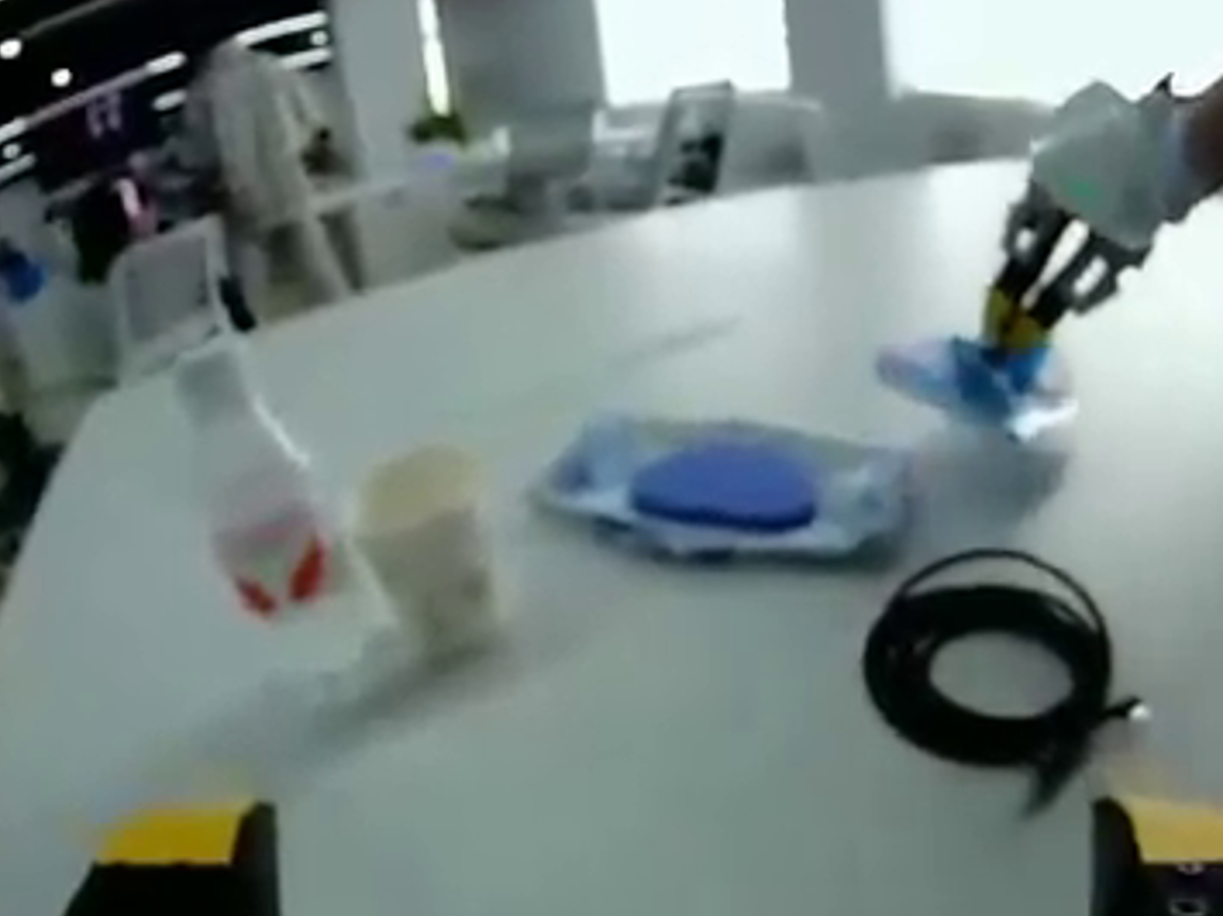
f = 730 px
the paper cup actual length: 10.0 centimeters
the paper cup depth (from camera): 31.6 centimeters
